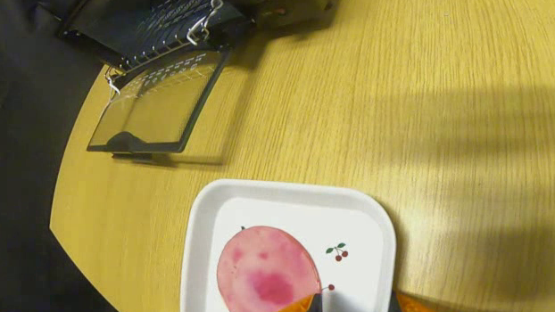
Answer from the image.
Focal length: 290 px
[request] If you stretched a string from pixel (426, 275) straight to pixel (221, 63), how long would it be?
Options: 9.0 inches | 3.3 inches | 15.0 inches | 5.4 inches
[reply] 9.0 inches
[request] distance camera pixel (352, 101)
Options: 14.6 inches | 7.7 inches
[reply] 7.7 inches
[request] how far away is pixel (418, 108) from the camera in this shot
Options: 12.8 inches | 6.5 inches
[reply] 6.5 inches
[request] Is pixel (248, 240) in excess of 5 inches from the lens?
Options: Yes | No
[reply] Yes
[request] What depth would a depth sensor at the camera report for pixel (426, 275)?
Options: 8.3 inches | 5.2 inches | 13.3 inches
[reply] 5.2 inches
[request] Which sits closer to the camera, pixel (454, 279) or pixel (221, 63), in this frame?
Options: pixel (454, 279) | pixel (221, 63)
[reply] pixel (454, 279)
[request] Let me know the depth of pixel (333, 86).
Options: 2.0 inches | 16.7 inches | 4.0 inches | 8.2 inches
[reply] 8.2 inches
